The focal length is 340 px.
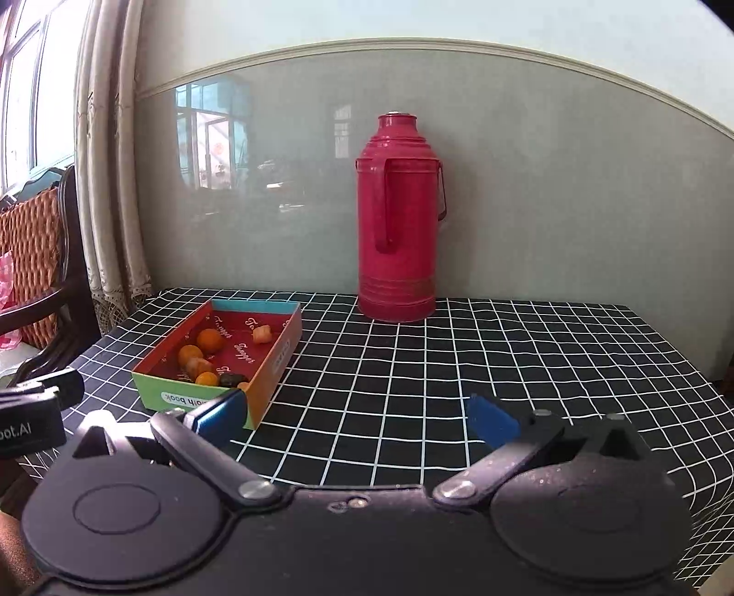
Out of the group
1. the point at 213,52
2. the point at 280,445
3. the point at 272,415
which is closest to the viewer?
the point at 280,445

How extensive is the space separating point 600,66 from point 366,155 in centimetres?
58.3

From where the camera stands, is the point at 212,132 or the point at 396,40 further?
the point at 212,132

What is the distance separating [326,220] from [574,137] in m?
0.564

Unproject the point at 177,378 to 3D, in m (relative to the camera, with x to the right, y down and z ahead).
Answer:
(-0.255, 0.094, 0.428)

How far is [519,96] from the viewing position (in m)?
0.526

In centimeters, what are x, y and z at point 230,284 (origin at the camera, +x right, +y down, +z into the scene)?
(-30.7, -6.3, 78.2)

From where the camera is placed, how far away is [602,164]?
540 mm

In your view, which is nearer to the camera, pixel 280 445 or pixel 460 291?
pixel 280 445

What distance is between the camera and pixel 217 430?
9.9cm

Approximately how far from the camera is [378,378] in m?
0.445

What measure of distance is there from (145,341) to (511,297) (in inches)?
28.94

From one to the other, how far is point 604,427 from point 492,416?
0.040m

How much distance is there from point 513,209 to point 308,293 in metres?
0.467

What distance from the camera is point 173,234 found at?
75.8 centimetres

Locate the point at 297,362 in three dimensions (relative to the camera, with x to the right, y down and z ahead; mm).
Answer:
(-87, 74, 483)

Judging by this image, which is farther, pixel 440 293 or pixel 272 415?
pixel 440 293

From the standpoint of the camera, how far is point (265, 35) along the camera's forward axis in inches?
21.56

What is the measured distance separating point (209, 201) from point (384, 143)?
0.445 metres

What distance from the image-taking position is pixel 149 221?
756mm

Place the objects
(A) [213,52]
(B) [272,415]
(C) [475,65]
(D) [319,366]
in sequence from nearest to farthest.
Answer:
(B) [272,415] → (D) [319,366] → (C) [475,65] → (A) [213,52]

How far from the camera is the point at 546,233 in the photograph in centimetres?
62.3

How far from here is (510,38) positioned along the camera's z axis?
1.575 ft
